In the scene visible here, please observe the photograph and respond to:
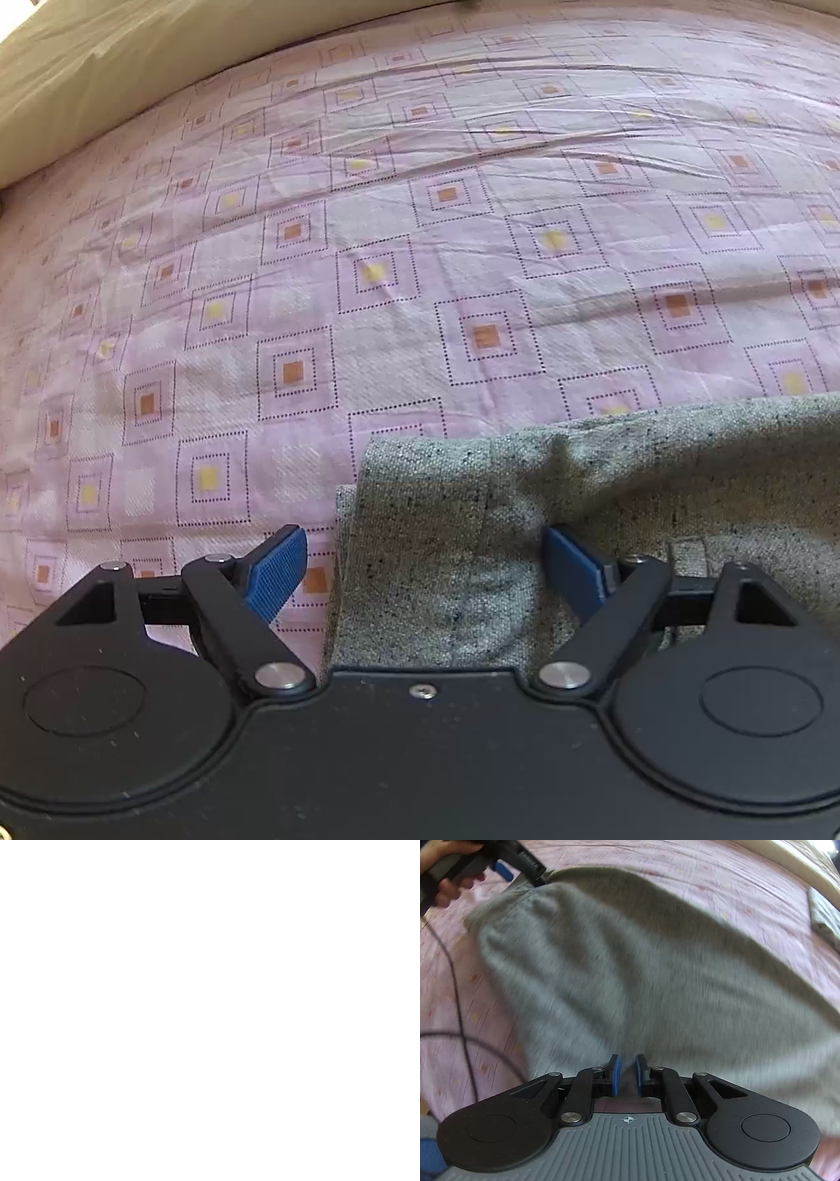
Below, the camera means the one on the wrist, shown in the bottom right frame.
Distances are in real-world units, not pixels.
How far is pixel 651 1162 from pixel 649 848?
443mm

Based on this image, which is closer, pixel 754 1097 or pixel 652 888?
pixel 754 1097

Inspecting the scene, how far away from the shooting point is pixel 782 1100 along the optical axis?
0.136m

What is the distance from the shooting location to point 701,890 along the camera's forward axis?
232mm

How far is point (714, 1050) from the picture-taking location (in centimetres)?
15.5

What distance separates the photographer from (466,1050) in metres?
0.151

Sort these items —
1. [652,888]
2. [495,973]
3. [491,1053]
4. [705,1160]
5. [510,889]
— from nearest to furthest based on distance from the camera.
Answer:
[705,1160] < [491,1053] < [495,973] < [652,888] < [510,889]

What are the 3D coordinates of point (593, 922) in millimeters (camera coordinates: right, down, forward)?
(-36, -98, 189)

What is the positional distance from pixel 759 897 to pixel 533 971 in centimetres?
36.7

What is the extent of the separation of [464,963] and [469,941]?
3.6 centimetres

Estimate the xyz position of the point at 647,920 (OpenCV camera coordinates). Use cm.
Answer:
(2.1, -10.3, 19.5)

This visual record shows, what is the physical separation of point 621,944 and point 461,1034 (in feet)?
0.660

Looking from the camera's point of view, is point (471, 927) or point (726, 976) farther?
point (471, 927)

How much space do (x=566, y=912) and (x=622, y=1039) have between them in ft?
0.505

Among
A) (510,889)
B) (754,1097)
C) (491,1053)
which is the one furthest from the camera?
(510,889)

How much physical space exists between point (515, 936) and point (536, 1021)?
0.112m

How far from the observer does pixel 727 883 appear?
0.244m

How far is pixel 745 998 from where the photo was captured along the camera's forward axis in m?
0.170

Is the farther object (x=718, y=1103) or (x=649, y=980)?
(x=649, y=980)

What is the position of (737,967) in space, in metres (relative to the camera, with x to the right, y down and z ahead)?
(0.117, -0.051, 0.181)

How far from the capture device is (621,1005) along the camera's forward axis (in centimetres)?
16.8

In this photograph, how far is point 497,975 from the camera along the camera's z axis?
17.1cm

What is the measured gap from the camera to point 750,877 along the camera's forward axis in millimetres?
262
